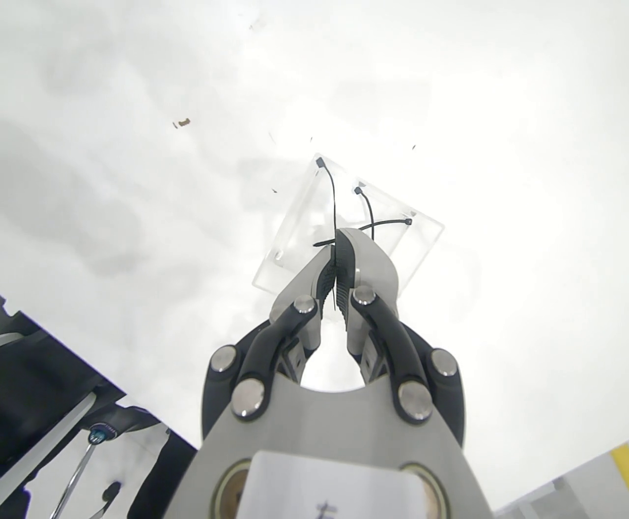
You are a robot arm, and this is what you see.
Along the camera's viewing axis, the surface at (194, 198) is 16.8 cm out.
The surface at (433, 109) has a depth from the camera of 15.8 cm.
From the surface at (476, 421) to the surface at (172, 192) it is 36.1 cm.
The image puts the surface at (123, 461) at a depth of 123.7 cm.
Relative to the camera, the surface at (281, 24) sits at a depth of 14.3 cm.
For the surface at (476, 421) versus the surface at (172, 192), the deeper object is the surface at (476, 421).
